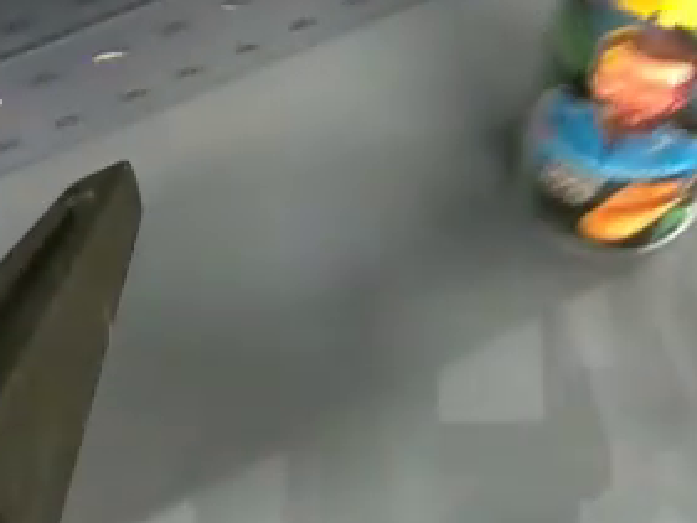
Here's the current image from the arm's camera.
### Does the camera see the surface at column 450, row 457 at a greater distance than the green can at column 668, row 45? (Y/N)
Y

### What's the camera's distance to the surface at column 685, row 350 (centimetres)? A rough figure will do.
27 cm

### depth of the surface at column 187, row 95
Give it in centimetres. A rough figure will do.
35 cm

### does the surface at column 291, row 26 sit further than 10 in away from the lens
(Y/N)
Y

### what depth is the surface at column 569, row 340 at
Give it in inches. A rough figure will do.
11 in

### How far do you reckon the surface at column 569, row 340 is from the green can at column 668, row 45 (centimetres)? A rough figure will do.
11 cm

